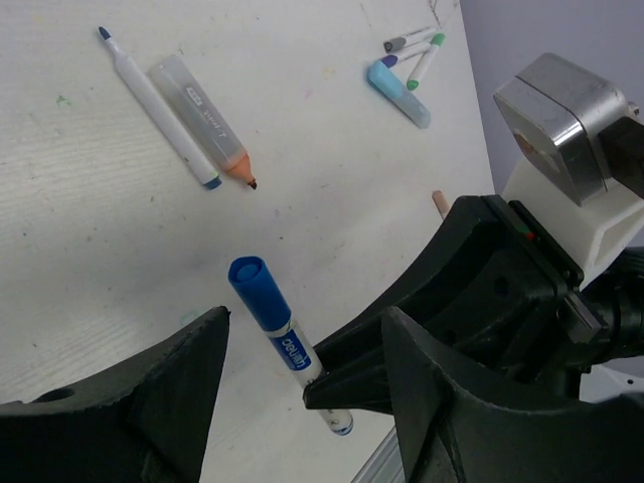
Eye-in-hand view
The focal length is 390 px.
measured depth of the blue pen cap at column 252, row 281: 145 mm
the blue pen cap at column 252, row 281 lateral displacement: 20 mm to the left
